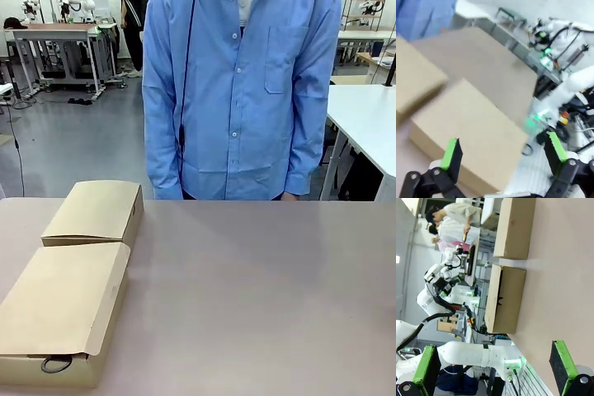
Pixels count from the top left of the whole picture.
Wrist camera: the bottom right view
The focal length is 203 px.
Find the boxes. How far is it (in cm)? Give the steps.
Location: (505, 297)
Opposite edges: (499, 333), (509, 267)
Apparent span = √((509 − 499)² + (333 − 267)²) = 67 px
Real span ≈ 23.7 cm
Depth = focal length × real span ÷ apparent span = 203 × 23.7 ÷ 67 = 71.8 cm
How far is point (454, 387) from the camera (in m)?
2.711
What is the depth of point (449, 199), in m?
5.453
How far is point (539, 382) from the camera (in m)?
0.748
